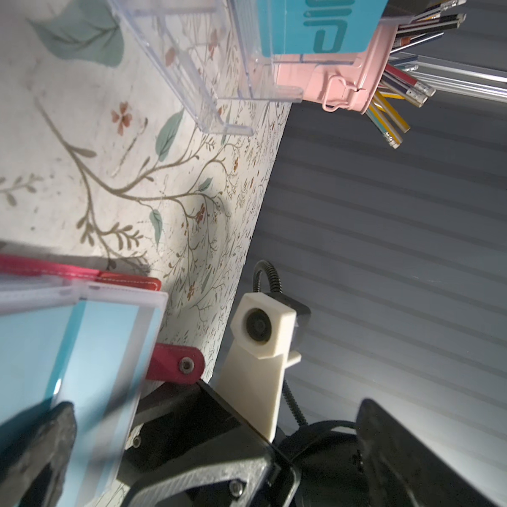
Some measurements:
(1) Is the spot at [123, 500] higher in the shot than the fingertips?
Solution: No.
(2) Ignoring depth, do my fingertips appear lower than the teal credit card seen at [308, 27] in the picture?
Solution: Yes.
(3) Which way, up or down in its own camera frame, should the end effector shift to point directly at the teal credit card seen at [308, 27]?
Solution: Up.
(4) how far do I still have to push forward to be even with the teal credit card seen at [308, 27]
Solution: About 4.2 in.
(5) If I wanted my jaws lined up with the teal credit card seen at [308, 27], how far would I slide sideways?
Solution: 1.9 in right.
